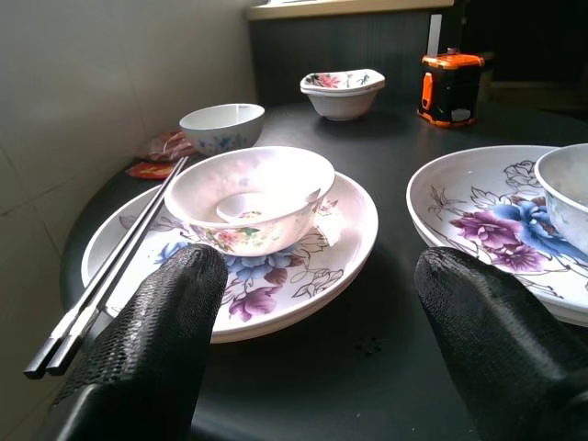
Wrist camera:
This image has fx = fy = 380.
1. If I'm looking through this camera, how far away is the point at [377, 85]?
About 548 mm.
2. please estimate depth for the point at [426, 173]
About 330 mm.
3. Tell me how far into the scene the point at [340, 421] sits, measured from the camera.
About 186 mm.
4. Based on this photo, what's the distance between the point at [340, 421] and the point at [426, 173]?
About 223 mm.
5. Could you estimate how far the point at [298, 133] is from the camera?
About 568 mm.
